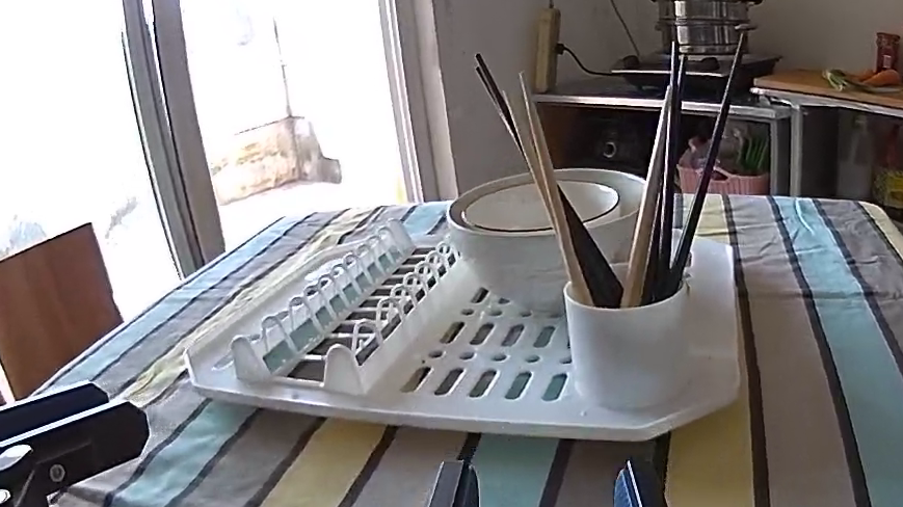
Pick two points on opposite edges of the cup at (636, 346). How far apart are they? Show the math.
Actual size ≈ 6.4 cm
Edges: (570, 352), (688, 342)
Apparent size = √((688 - 570)² + (352 - 342)²) = 118 px
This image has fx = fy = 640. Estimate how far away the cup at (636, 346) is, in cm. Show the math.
Depth = focal length · actual size / apparent size = 640 · 6.4 / 118 = 34.7 cm
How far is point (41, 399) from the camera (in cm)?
16.1
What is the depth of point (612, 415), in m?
0.340
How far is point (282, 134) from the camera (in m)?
3.499
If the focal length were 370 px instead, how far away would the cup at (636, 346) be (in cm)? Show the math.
Depth = focal length · actual size / apparent size = 370 · 6.4 / 118 = 20.1 cm
